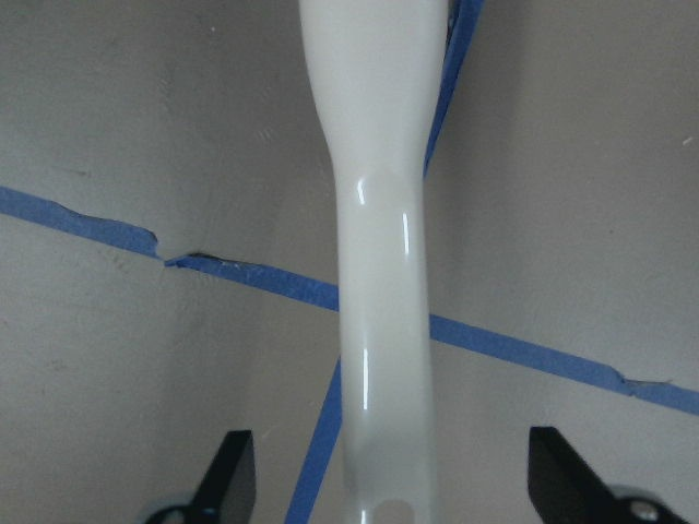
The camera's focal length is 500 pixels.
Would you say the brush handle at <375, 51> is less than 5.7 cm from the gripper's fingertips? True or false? false
